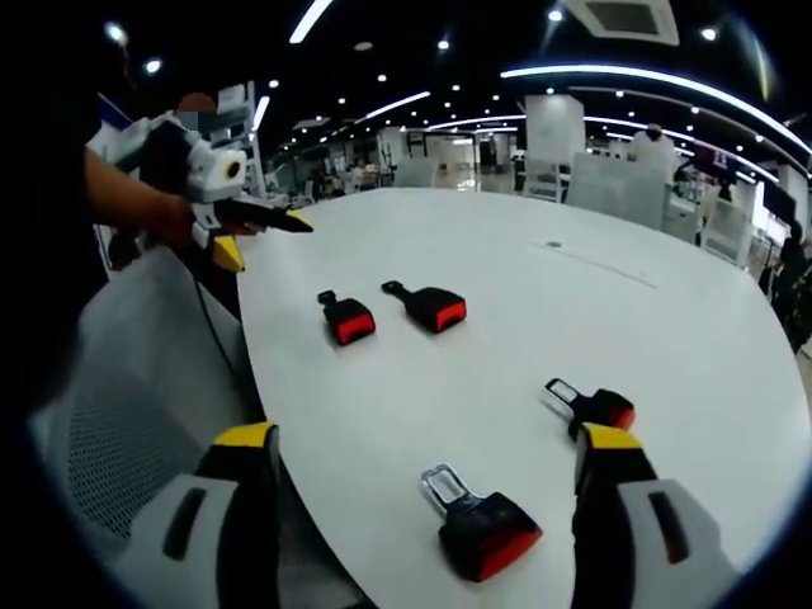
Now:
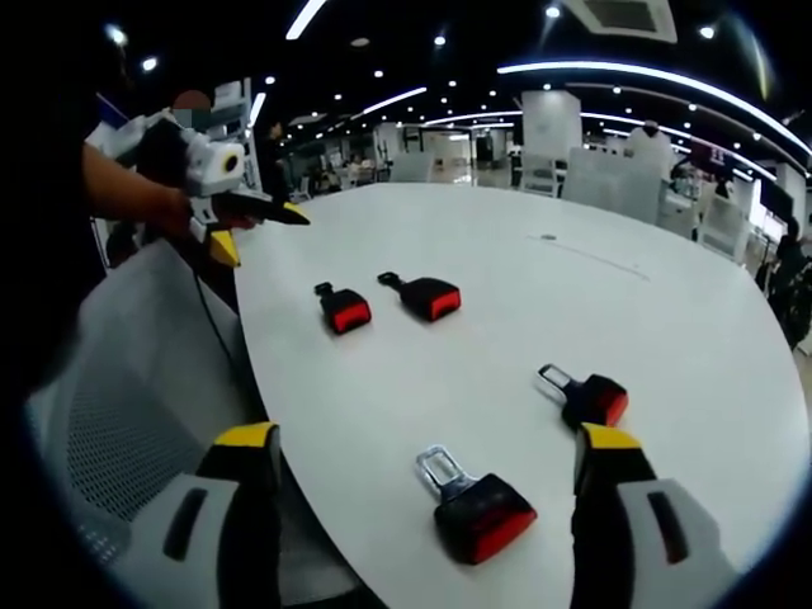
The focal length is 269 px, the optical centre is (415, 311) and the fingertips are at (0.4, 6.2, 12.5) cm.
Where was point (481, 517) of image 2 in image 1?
[486, 535]
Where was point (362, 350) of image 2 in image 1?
[366, 362]
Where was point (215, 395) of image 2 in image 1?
[216, 401]
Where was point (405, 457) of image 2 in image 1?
[410, 473]
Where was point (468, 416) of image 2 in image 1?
[474, 432]
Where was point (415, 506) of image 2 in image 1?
[420, 523]
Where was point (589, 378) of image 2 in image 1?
[596, 393]
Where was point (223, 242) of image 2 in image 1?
[227, 247]
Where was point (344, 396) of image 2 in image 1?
[348, 409]
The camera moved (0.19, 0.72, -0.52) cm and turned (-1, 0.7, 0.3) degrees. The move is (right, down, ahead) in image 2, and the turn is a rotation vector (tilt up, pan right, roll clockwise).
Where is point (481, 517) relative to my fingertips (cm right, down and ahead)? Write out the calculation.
In image 1: (486, 535)
Lens distortion: too large to triangulate
Depth ≈ 10.9 cm
Right of the camera ≈ 3.5 cm
Down from the camera ≈ 11.0 cm
From the fingertips = (right, down, depth) - fingertips = (3.5, 11.0, 10.9) - (0.4, 6.2, 12.5) = (3.1, 4.8, -1.6) cm
If I closed now, would that point be between the fingertips? no
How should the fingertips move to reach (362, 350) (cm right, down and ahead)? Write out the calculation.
In image 1: (366, 362)
Lens distortion: small
Corrected for the turn = (366, 362) rotated by (1, -0.7, -0.3) degrees = (363, 358)
Shift in y = 358 - 350 = 8 px, too small to triangulate
Depth ≈ 28.2 cm
Right of the camera ≈ -5.7 cm
Down from the camera ≈ 4.2 cm
From the fingertips = (right, down, depth) - fingertips = (-5.7, 4.2, 28.2) - (0.4, 6.2, 12.5) = (-6.1, -2.0, 15.7) cm
If I closed now, would that point be between the fingertips? no
